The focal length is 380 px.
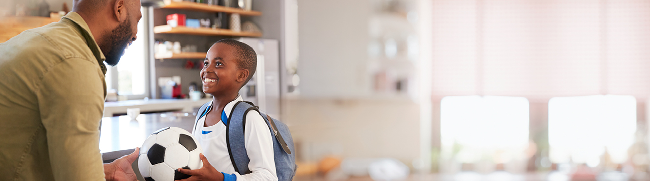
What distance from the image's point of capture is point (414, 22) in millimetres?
3688

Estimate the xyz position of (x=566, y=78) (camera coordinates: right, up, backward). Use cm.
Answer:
(323, 17, -502)

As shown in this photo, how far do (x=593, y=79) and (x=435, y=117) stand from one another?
2.24 meters

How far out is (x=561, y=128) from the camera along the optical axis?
14.6ft

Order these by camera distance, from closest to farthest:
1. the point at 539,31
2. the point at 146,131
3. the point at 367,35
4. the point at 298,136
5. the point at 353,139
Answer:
the point at 146,131, the point at 298,136, the point at 367,35, the point at 353,139, the point at 539,31

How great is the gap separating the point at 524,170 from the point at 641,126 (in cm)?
135

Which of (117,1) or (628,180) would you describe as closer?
(117,1)

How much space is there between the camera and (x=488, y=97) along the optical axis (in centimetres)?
458

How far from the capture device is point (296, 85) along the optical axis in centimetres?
394

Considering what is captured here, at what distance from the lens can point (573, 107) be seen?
453 centimetres

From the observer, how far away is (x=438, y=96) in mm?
4559

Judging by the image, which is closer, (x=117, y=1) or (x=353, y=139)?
(x=117, y=1)

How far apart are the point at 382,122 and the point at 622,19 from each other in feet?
10.8

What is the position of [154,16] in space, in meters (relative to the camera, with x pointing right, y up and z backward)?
(-1.70, 0.74, -3.76)

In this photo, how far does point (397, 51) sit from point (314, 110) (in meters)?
0.86

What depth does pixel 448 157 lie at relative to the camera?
4.53m

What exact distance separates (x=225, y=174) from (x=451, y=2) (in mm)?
4427

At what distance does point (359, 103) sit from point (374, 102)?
348 mm

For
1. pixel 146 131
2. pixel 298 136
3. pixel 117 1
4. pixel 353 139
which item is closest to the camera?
pixel 117 1

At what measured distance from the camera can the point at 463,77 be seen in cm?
468

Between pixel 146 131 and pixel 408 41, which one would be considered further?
pixel 408 41

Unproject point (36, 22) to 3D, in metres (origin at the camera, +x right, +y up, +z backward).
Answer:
(-2.10, 0.49, -2.73)

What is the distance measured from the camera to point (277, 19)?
4336 millimetres
